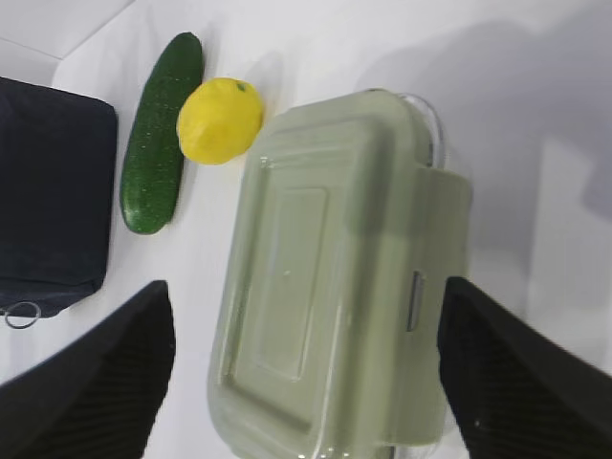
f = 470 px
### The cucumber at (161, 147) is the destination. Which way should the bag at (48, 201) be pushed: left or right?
right

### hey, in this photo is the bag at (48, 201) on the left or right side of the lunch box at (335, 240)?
left

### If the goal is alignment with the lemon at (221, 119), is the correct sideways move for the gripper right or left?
left

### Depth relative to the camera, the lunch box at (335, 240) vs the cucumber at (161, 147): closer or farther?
closer

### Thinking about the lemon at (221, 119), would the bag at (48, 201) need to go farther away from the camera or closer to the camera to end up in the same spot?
closer

